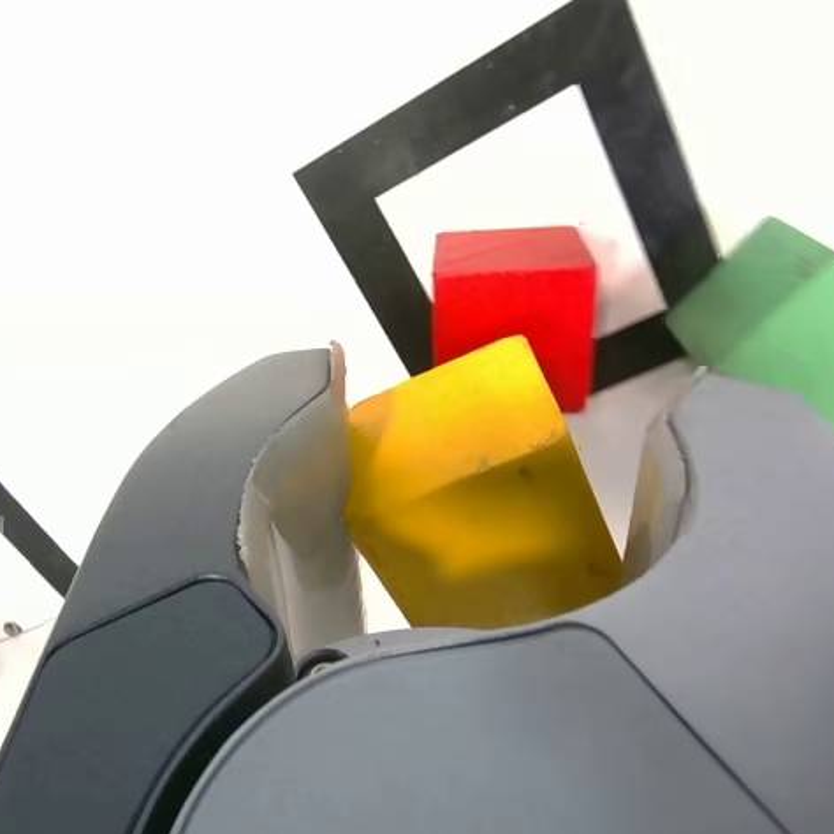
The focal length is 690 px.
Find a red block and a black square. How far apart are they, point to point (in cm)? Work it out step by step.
Red block: pixel (516, 317), depth ≈ 17.2 cm
Black square: pixel (442, 124), depth ≈ 18.9 cm
Difference in the image plane ≈ 5.9 cm
Depth difference = 18.9 - 17.2 = 1.7 cm
Straight-line distance = sqrt(difference in the image plane^2 + depth difference^2) = sqrt(5.9^2 + 1.7^2) = 6.1 cm
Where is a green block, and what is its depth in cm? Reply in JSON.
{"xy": [794, 317], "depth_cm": 16.2}
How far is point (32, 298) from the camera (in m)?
0.234
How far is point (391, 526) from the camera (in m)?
0.113
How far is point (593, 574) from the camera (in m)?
0.114
